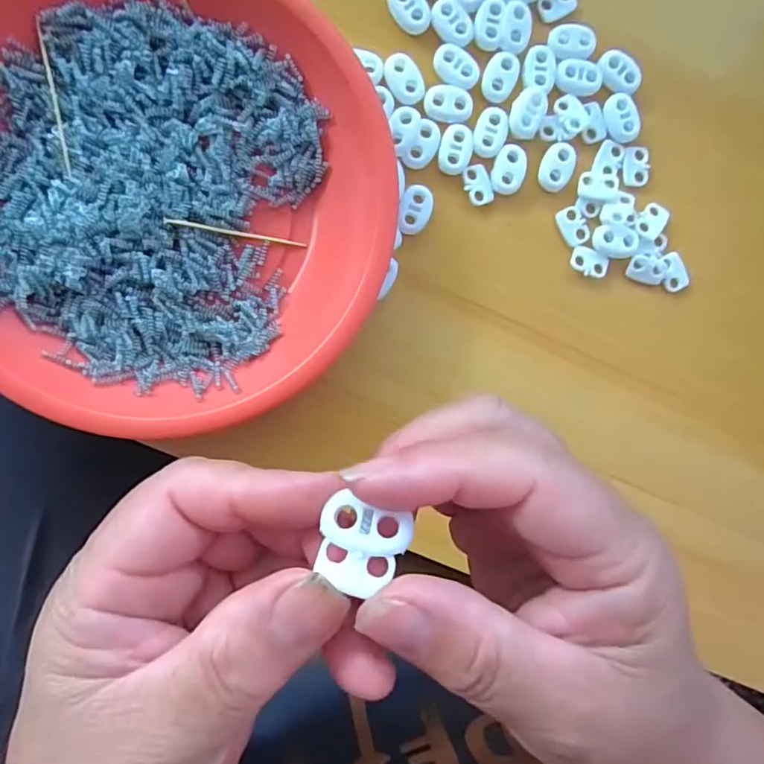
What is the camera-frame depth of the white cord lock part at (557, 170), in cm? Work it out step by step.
Edges: (567, 142), (546, 191)
Physical size across the view ~ 2.5 cm
Size in the image = sqrt((567 - 546)**2 + (191 - 142)**2) = 53 px
Focal length ~ 540 px
Depth = focal length * physical size / size in the image = 540 * 2.5 / 53 = 25.5 cm
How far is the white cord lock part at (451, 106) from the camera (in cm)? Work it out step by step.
Edges: (423, 104), (473, 104)
Physical size across the view ~ 2.3 cm
Size in the image = 473 - 423 = 50 px
Depth = focal length * physical size / size in the image = 540 * 2.3 / 50 = 24.8 cm
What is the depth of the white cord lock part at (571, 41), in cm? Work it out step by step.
Edges: (547, 41), (596, 41)
Physical size across the view ~ 2.3 cm
Size in the image = 596 - 547 = 49 px
Depth = focal length * physical size / size in the image = 540 * 2.3 / 49 = 25.3 cm
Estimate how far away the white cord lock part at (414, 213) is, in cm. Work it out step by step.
Edges: (419, 184), (411, 235)
Physical size across the view ~ 2.4 cm
Size in the image = sqrt((419 - 411)**2 + (235 - 184)**2) = 52 px
Depth = focal length * physical size / size in the image = 540 * 2.4 / 52 = 24.9 cm
